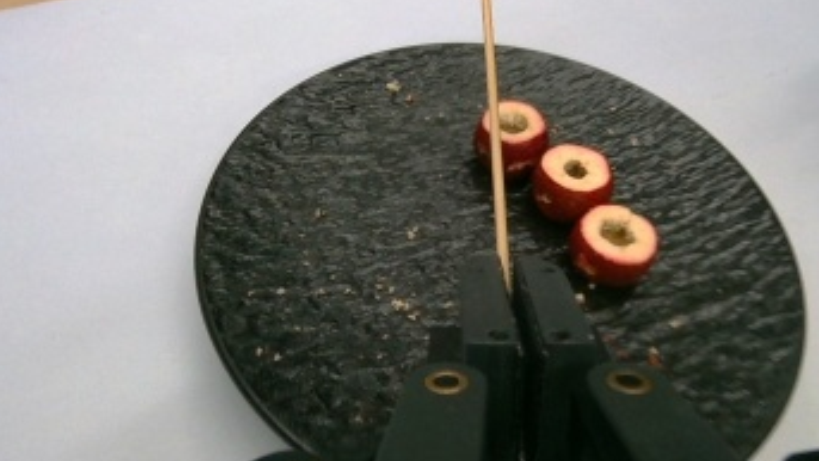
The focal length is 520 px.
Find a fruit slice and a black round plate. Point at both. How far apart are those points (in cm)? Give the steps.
Fruit slice: at (571, 180), depth ≈ 19.0 cm
Black round plate: at (347, 211), depth ≈ 18.9 cm
Difference in the image plane ≈ 8.3 cm
Depth difference = 19.0 - 18.9 = 0.1 cm
Straight-line distance = √(difference in the image plane² + depth difference²) = √(8.3² + 0.1²) = 8.3 cm
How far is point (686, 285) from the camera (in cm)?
18.7
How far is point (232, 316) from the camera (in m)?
0.149
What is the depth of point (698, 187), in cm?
21.0
